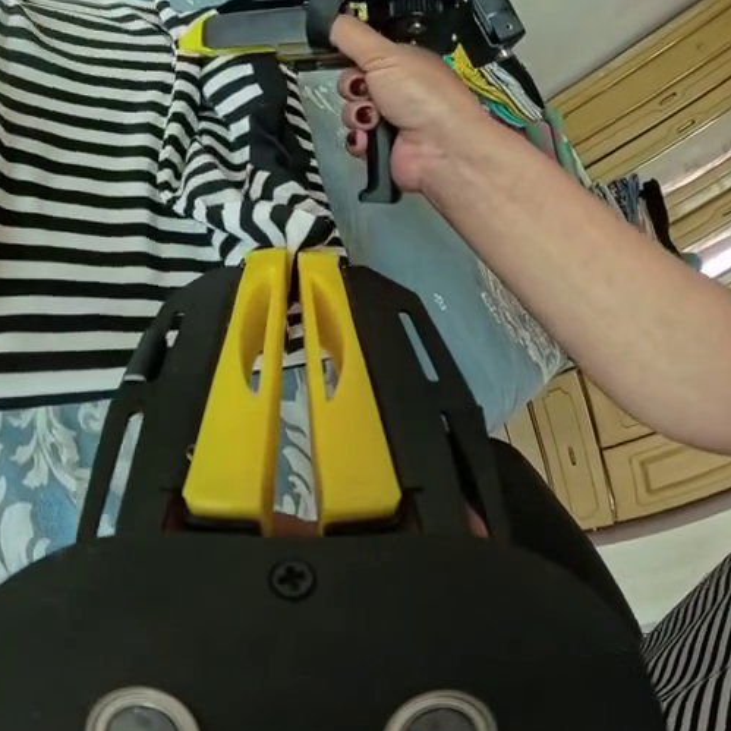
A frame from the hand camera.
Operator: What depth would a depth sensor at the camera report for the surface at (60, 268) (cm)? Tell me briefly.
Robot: The surface at (60, 268) lies at roughly 19.5 cm from the camera.
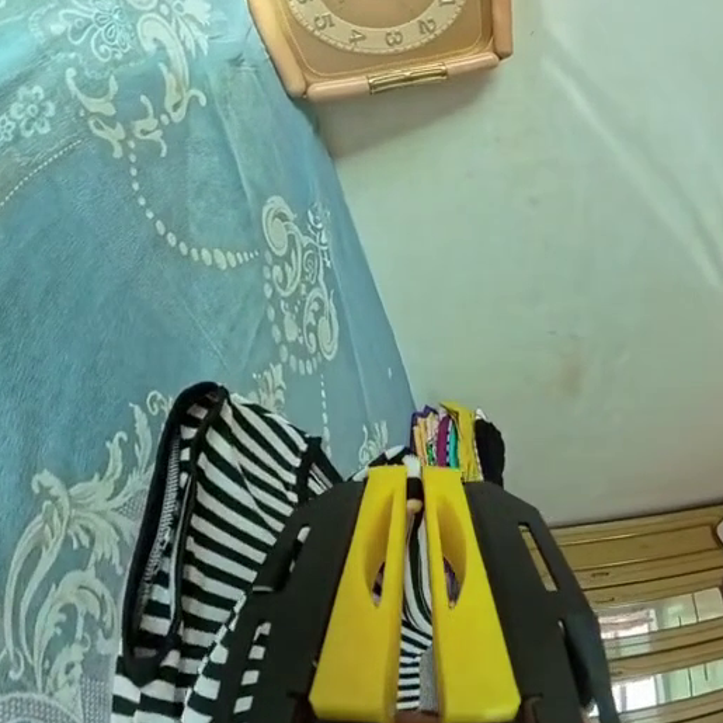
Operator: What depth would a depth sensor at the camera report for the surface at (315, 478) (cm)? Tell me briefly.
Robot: The surface at (315, 478) lies at roughly 51.3 cm from the camera.
